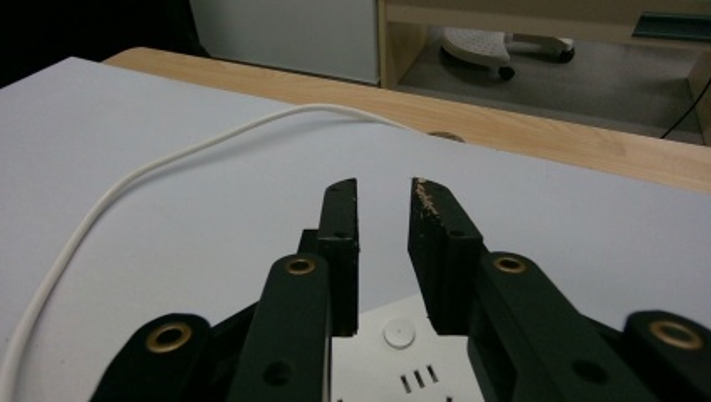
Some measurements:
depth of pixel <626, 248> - 23.6 centimetres
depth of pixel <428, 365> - 16.3 centimetres
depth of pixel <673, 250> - 23.3 centimetres
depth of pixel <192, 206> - 29.0 centimetres
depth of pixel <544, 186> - 28.0 centimetres
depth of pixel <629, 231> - 24.6 centimetres
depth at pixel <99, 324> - 22.2 centimetres
